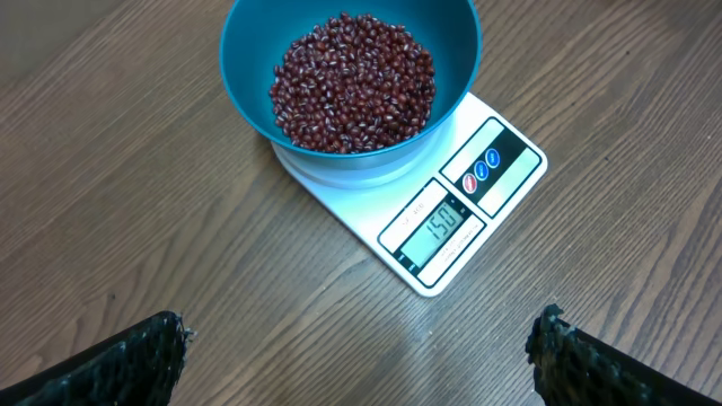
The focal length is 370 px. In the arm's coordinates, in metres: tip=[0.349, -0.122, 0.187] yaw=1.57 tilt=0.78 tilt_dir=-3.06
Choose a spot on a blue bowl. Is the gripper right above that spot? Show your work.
Blue bowl: at (266, 23)
Going straight down, the gripper lands at: (379, 327)
Gap right in the image: about -0.081 m
Gap up in the image: about 0.215 m
Image right, in the arm's axes = (cos(yaw), sin(yaw)) = (cos(1.57), sin(1.57)) = (0.001, 1.000)
Image up, in the arm's axes = (-sin(yaw), cos(yaw)) = (-1.000, 0.001)
Move = gap right * image right + gap up * image up = -0.081 * (0.001, 1.000) + 0.215 * (-1.000, 0.001) = (-0.215, -0.081) m
Goal = tip + move = (0.349, -0.122) + (-0.215, -0.081) = (0.134, -0.203) m
Length of the move = sqrt((-0.215)^2 + (-0.081)^2) = 0.230 m
Lined up (within 0.02 m)? 0.230 >= 0.02, so no
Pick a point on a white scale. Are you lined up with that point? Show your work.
White scale: at (424, 204)
Going straight down, the gripper lands at: (379, 327)
Gap right in the image: about 0.036 m
Gap up in the image: about 0.090 m
Image right, in the arm's axes = (cos(yaw), sin(yaw)) = (cos(1.57), sin(1.57)) = (0.001, 1.000)
Image up, in the arm's axes = (-sin(yaw), cos(yaw)) = (-1.000, 0.001)
Move = gap right * image right + gap up * image up = 0.036 * (0.001, 1.000) + 0.090 * (-1.000, 0.001) = (-0.090, 0.036) m
Goal = tip + move = (0.349, -0.122) + (-0.090, 0.036) = (0.259, -0.086) m
Length of the move = sqrt((-0.090)^2 + 0.036^2) = 0.097 m
Lined up (within 0.02 m)? 0.097 >= 0.02, so no
